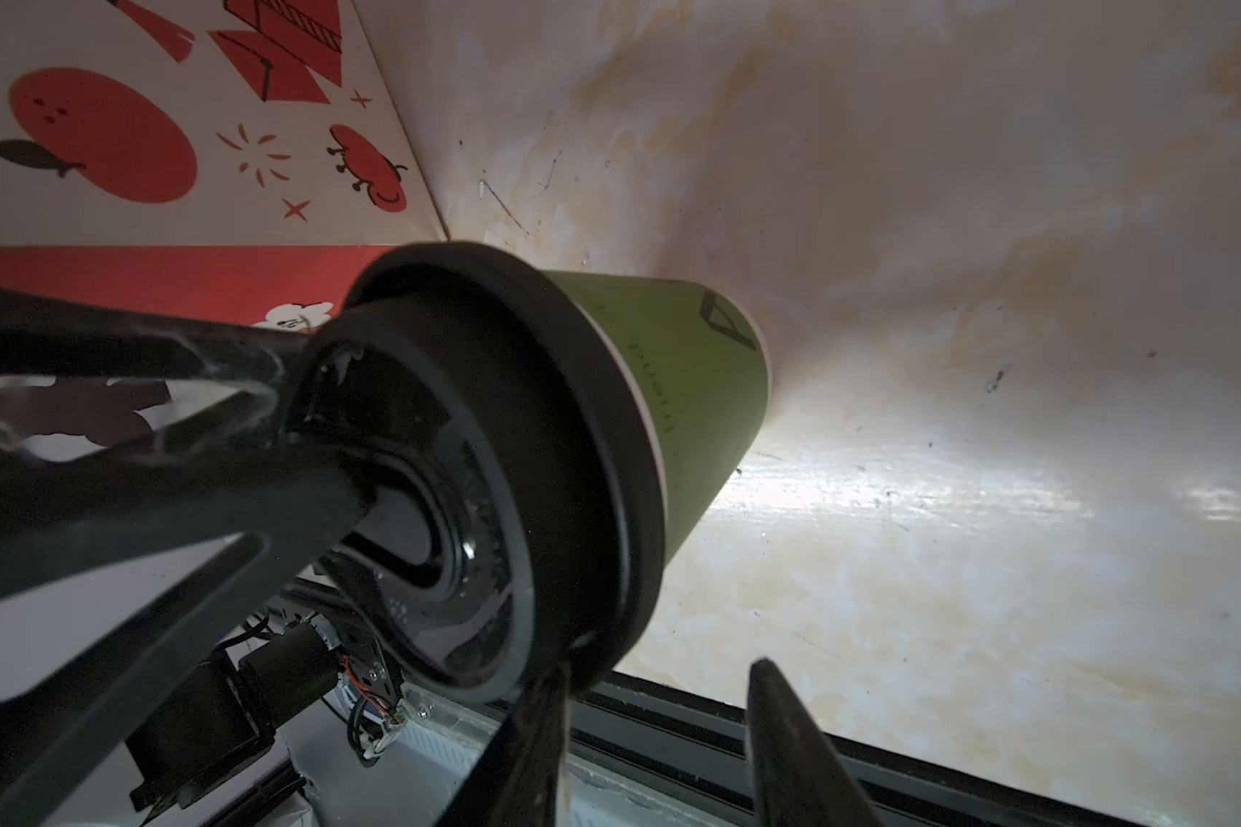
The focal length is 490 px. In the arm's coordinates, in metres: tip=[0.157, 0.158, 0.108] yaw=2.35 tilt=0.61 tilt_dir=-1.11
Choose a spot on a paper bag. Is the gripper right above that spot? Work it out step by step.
Paper bag: pixel (167, 187)
Where the gripper would land: (802, 487)
Gap right in the picture ≈ -0.184 m
Gap up in the picture ≈ 0.096 m
Picture right, in the arm's axes = (cos(yaw), sin(yaw)) = (cos(2.35), sin(2.35)) = (-0.703, 0.711)
Picture up, in the arm's axes = (-sin(yaw), cos(yaw)) = (-0.711, -0.703)
Move = gap right * picture right + gap up * picture up = -0.184 * (-0.703, 0.711) + 0.096 * (-0.711, -0.703) = (0.061, -0.198) m
Goal = tip + move = (0.157, 0.158) + (0.061, -0.198) = (0.218, -0.040) m
Distance to move = sqrt(0.061^2 + (-0.198)^2) = 0.207 m
Lined up (within 0.02 m)? 0.207 >= 0.02, so no
